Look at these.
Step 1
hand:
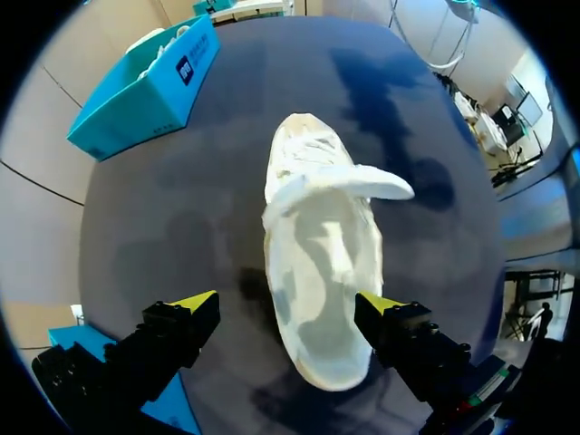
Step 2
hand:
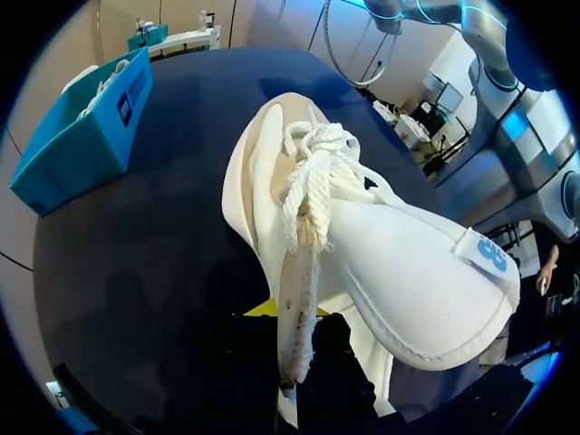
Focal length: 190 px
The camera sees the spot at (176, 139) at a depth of 276 millimeters.
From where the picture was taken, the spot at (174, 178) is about 247 millimeters away.
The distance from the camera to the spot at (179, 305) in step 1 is 72 millimeters.
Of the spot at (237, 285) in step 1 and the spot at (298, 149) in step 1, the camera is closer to the spot at (298, 149) in step 1.
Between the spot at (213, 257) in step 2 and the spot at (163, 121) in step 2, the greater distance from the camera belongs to the spot at (163, 121) in step 2.
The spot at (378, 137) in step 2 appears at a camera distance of 403 millimeters.
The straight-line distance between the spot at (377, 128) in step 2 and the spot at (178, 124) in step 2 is 469 millimeters.
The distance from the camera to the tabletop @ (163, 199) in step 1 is 254 millimeters.
